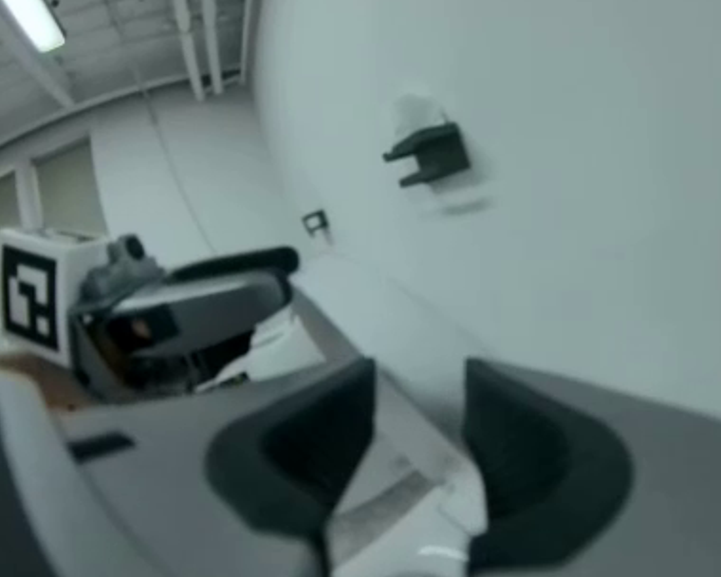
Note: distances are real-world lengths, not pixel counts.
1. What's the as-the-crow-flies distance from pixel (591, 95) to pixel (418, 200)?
~495 mm
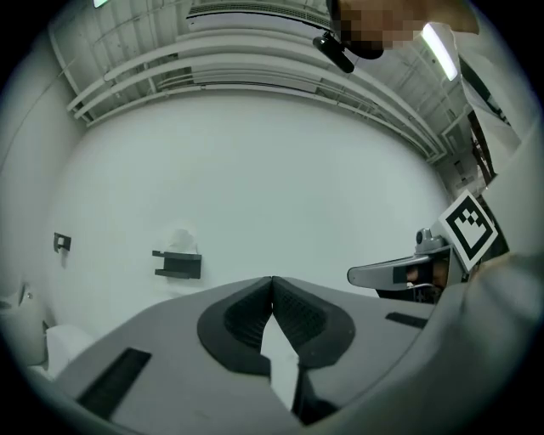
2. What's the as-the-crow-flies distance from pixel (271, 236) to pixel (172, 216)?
~464 mm
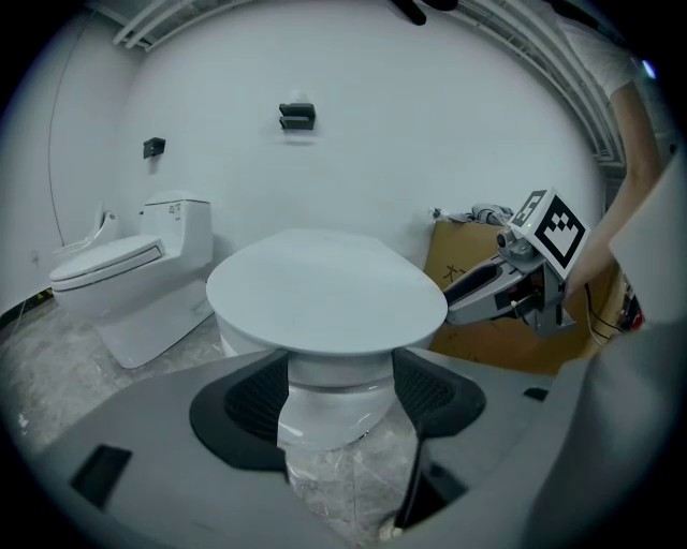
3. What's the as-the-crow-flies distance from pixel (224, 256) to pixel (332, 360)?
~1096 mm
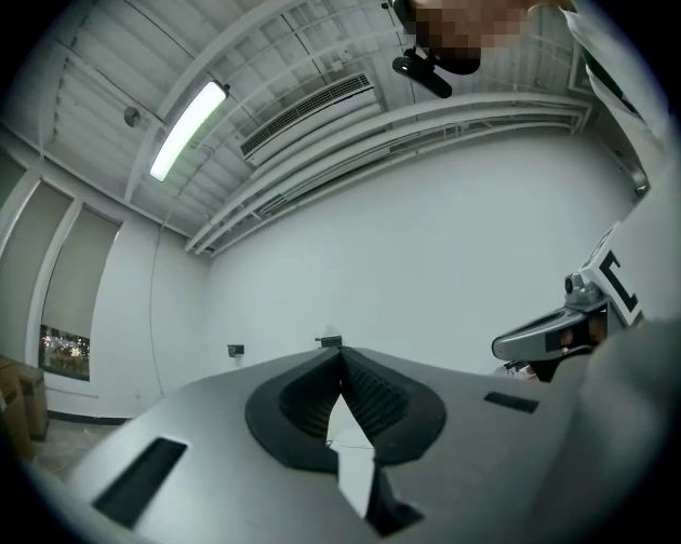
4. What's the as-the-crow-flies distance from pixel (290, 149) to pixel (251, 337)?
~1882 mm
